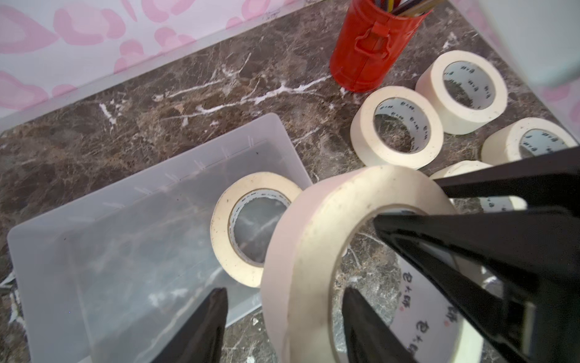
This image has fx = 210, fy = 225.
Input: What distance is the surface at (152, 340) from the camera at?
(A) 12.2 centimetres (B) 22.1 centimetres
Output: B
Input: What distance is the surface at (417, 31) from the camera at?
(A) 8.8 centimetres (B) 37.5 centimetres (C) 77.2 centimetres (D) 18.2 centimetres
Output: B
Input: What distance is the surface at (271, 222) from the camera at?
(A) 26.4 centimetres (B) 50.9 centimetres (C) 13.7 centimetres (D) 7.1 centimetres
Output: A
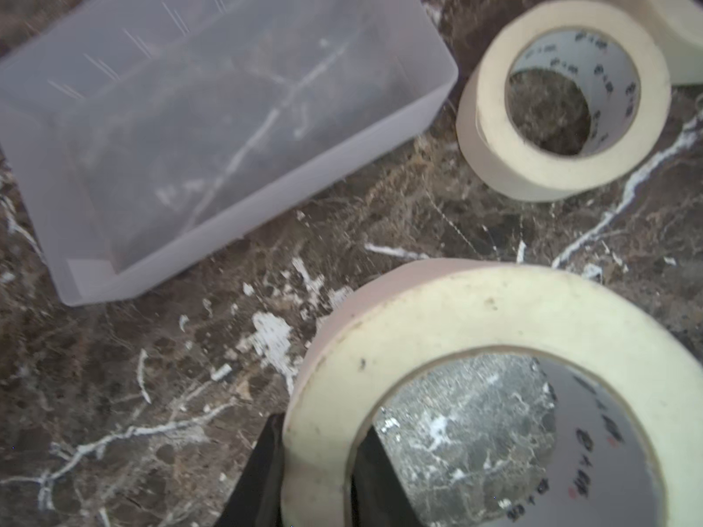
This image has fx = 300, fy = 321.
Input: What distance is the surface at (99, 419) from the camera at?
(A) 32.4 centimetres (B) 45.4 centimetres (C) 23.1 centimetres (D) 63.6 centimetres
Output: C
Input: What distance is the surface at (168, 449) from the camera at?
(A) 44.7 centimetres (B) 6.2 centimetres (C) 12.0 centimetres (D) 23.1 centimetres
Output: D
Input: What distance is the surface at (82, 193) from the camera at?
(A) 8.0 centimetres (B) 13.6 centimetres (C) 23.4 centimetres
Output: C
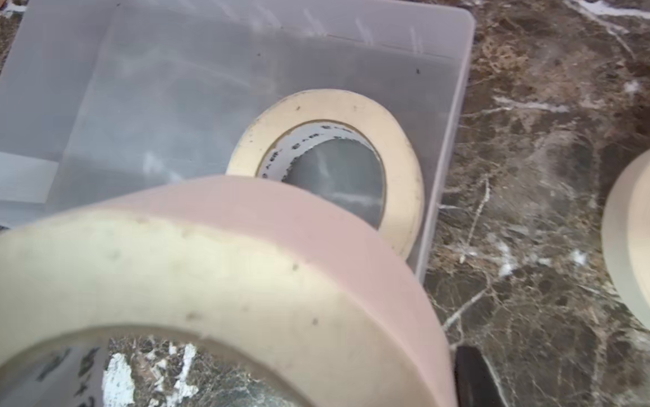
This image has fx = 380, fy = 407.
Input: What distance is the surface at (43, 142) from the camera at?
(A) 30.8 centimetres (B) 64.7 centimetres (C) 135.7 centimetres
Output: A
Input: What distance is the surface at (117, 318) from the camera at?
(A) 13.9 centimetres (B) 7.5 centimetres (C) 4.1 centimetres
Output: B
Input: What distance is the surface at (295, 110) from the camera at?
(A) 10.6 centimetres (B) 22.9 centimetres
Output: B
